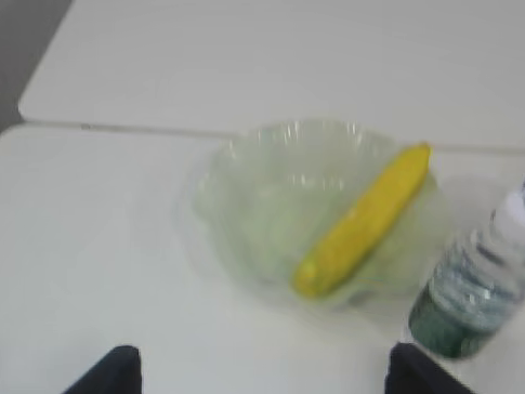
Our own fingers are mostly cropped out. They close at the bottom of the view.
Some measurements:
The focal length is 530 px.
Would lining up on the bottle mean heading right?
Yes
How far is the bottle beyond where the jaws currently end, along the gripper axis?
About 0.204 meters
